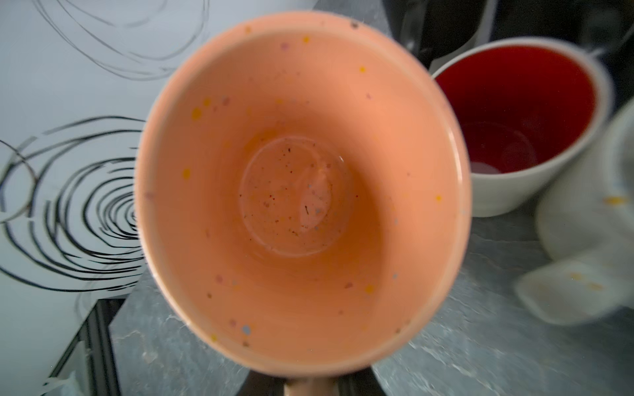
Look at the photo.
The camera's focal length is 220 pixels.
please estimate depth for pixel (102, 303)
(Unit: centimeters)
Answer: Roughly 40.6 cm
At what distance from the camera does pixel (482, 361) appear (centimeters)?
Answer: Roughly 15.0 cm
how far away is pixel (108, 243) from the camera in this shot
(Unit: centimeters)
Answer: Roughly 38.7 cm
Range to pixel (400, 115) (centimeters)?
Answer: Roughly 6.5 cm
